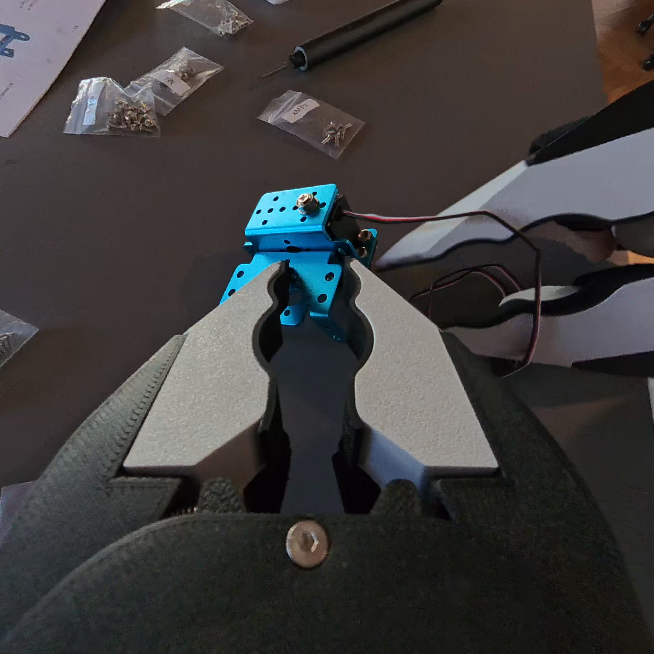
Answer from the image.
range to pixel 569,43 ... 28.6 centimetres.
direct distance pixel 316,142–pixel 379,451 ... 21.4 centimetres.
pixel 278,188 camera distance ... 21.1 centimetres.
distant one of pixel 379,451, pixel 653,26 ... Pixel 653,26.
